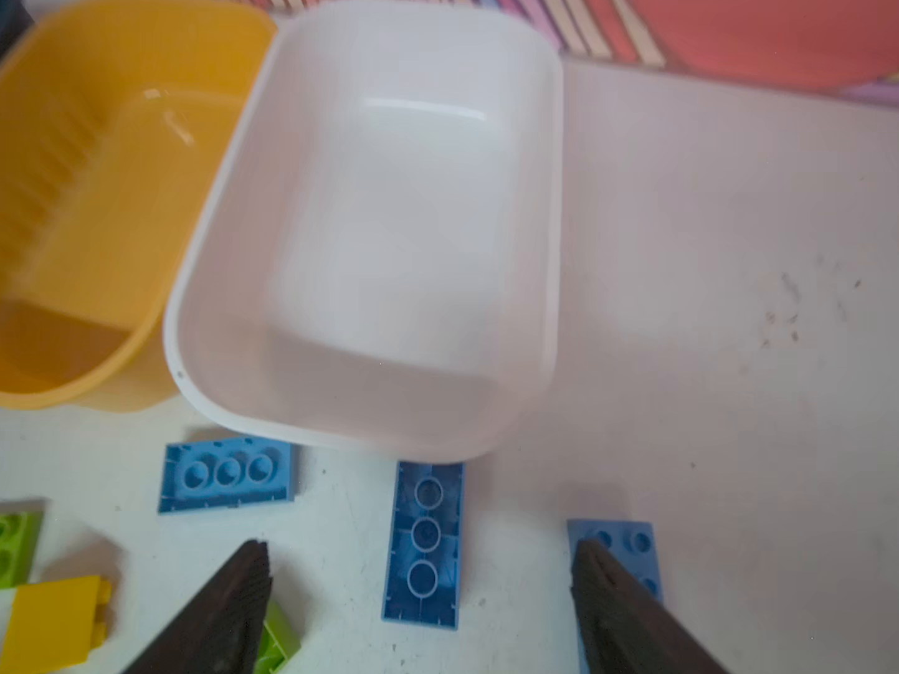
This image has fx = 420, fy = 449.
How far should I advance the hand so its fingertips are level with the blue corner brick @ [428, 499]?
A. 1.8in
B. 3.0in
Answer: B
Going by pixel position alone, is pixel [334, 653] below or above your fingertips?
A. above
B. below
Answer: B
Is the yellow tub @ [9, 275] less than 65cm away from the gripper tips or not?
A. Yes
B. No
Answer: A
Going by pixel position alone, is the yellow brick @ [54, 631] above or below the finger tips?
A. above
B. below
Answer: B
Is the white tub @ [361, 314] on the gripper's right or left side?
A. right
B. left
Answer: B
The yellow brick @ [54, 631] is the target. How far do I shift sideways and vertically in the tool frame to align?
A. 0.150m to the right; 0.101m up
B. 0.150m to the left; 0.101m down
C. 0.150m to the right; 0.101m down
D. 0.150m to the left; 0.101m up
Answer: B
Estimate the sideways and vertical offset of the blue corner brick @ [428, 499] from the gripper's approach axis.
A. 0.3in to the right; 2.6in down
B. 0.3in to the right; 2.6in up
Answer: A
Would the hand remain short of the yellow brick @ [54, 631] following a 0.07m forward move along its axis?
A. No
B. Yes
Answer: A
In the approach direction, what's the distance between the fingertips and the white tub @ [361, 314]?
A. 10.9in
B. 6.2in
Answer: B
